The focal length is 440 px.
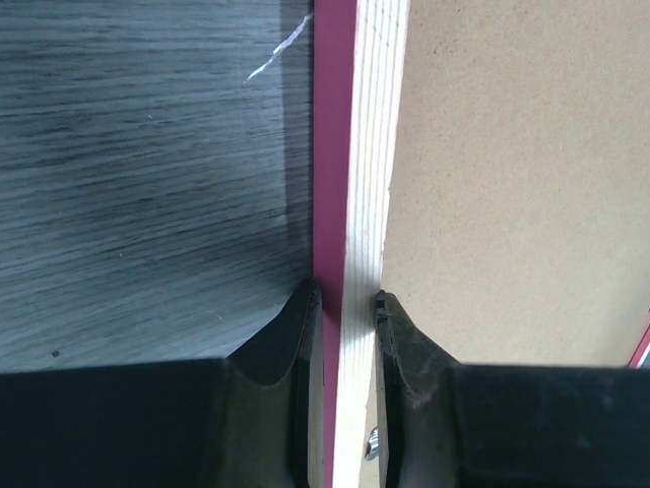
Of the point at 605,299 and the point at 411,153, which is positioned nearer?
the point at 411,153

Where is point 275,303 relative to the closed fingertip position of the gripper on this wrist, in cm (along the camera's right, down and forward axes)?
(-2.6, 0.2, 0.1)

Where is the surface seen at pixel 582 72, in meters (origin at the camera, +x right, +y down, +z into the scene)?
(0.103, -0.069, 0.166)

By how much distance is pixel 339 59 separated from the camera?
4.37 inches

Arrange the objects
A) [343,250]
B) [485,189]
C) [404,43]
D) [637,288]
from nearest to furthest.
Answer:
1. [404,43]
2. [343,250]
3. [485,189]
4. [637,288]

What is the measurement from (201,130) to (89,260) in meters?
0.042

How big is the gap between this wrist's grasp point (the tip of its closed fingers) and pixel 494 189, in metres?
0.076

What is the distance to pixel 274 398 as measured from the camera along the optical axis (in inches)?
1.69

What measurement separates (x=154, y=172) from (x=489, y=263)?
0.149m

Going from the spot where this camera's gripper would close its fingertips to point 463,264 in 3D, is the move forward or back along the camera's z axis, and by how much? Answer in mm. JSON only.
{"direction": "forward", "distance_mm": 40}

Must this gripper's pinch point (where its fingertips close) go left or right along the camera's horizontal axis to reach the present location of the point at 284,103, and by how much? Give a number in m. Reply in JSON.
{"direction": "left", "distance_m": 0.021}

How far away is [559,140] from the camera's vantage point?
0.180 m

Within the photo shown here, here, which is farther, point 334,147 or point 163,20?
point 334,147

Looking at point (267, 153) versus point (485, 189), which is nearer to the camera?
point (267, 153)

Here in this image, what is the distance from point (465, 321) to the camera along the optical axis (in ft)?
0.694

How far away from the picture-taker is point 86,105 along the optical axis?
0.097m

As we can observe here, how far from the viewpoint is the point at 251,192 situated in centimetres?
12.5

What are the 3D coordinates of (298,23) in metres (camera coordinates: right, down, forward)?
(-0.006, -0.054, 0.109)

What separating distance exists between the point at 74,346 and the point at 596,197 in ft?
0.778

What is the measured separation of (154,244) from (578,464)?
0.364 ft

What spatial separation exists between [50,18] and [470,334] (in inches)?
8.09

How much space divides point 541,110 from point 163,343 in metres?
0.160

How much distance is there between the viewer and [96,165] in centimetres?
10.3

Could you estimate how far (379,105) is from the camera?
119mm

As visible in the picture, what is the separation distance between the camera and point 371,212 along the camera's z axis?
0.440 ft

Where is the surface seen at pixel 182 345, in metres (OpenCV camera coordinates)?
(-0.044, 0.031, 0.140)

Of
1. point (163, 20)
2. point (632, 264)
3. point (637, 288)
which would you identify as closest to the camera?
point (163, 20)
